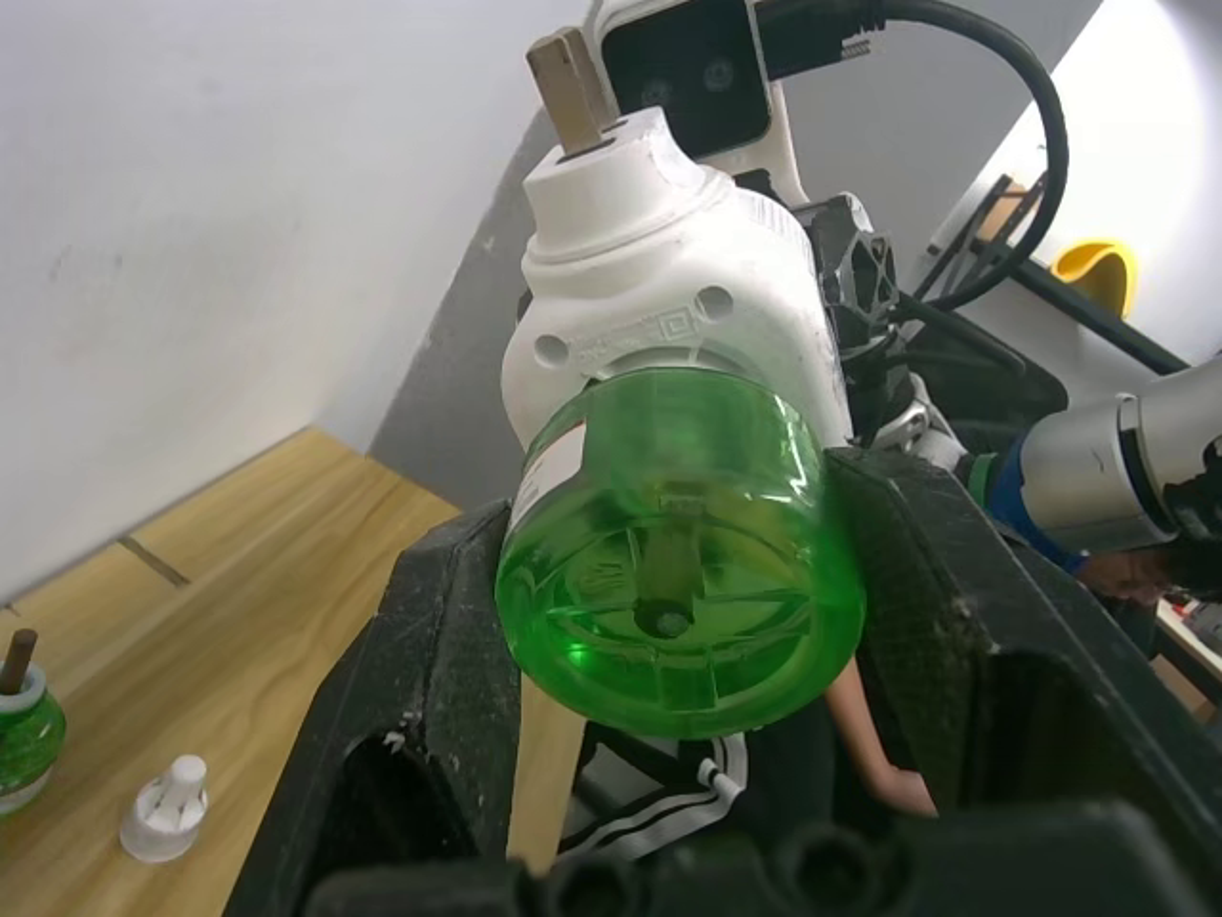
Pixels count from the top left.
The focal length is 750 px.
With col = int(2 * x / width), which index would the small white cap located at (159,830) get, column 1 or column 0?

Column 0.

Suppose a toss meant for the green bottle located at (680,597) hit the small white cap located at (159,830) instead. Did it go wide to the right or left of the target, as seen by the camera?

Left.

